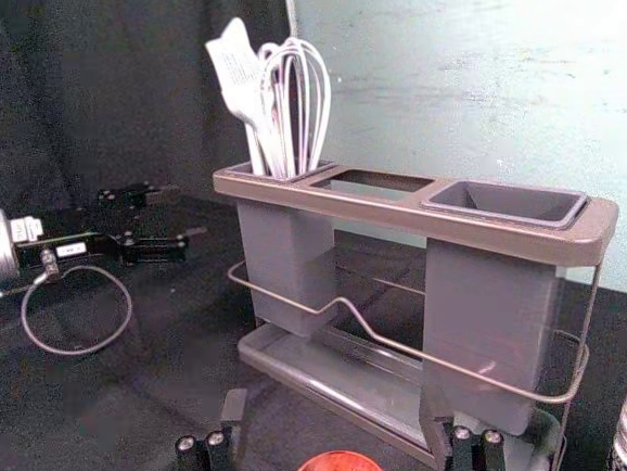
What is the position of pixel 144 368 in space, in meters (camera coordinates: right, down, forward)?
(-0.144, 0.114, 0.359)

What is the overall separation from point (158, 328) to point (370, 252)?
270 mm

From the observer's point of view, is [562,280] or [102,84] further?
[102,84]

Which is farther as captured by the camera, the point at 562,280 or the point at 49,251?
the point at 49,251

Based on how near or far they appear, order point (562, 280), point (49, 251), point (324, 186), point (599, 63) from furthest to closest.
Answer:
point (599, 63), point (49, 251), point (324, 186), point (562, 280)

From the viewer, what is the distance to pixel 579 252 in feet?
0.543

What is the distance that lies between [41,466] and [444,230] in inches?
11.69

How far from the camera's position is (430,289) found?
0.227m

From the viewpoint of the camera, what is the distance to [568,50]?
0.621 metres

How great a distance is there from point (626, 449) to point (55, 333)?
1.506 ft

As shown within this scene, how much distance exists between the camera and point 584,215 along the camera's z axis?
0.185m

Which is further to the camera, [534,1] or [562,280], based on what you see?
[534,1]

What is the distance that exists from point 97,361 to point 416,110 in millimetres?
662

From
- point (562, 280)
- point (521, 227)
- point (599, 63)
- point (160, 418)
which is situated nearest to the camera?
point (521, 227)

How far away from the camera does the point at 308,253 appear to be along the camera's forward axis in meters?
0.295

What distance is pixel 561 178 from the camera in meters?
0.688

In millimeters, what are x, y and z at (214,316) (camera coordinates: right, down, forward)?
(-101, 82, 430)

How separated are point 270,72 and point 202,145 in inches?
25.30

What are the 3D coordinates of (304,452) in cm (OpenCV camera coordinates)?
(-0.6, 14.1, 27.3)

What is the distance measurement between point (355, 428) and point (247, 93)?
0.764 ft

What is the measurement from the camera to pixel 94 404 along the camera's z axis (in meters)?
0.323

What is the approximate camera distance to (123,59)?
740 millimetres

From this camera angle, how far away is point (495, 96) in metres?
0.701
